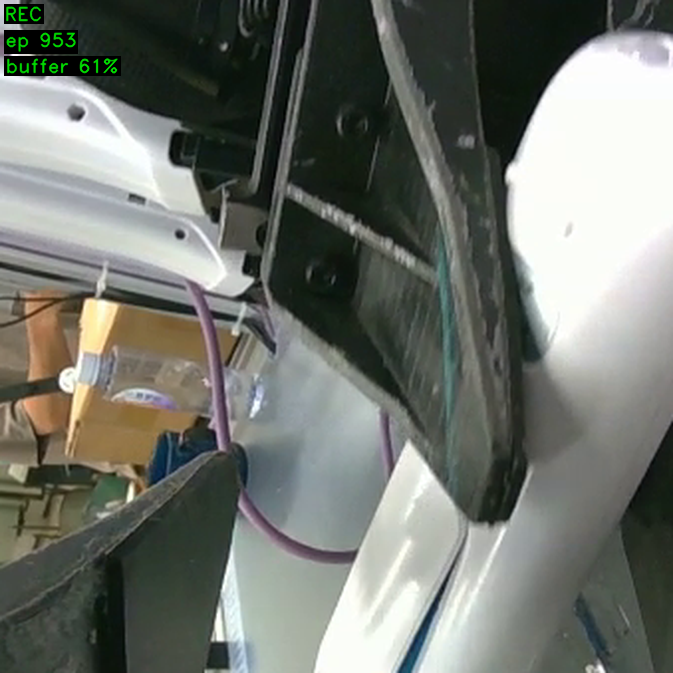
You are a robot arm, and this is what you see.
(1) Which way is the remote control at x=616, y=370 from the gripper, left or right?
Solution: Right.
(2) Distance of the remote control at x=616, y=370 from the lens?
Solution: 98 millimetres.
